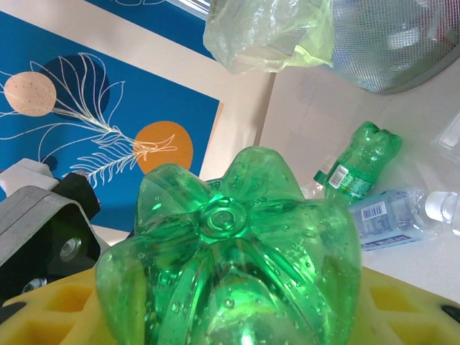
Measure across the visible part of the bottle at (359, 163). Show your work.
Real span ≈ 5.8 cm
Opposite edges: (345, 150), (377, 180)
Span in the image = √((377 - 345)² + (180 - 150)²) = 44 px
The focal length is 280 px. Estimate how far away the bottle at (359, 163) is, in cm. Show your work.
Distance from the camera = focal length × real span / span in the image = 280 × 5.8 / 44 = 36.9 cm
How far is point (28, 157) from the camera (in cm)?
63.0
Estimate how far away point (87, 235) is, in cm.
13.1
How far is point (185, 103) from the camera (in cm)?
77.3
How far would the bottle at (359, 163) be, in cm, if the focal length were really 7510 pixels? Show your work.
Distance from the camera = focal length × real span / span in the image = 7510 × 5.8 / 44 = 990.0 cm
